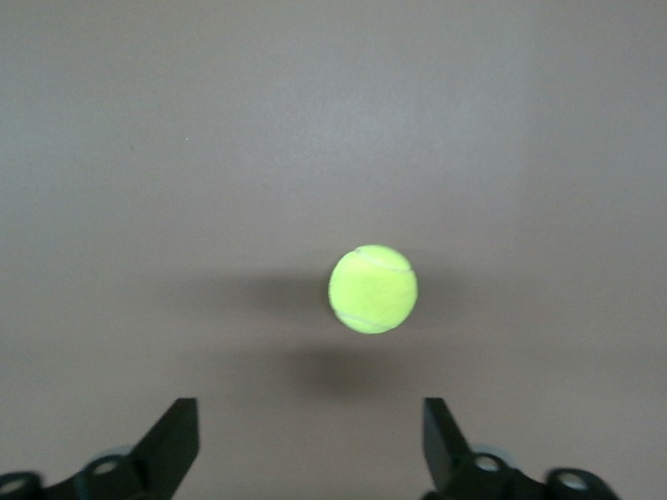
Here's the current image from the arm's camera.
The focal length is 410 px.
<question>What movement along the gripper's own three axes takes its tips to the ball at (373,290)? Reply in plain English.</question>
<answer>3.6 centimeters to the right, 2.7 centimeters up and 12.3 centimeters forward to reach the ball at (373,290).</answer>
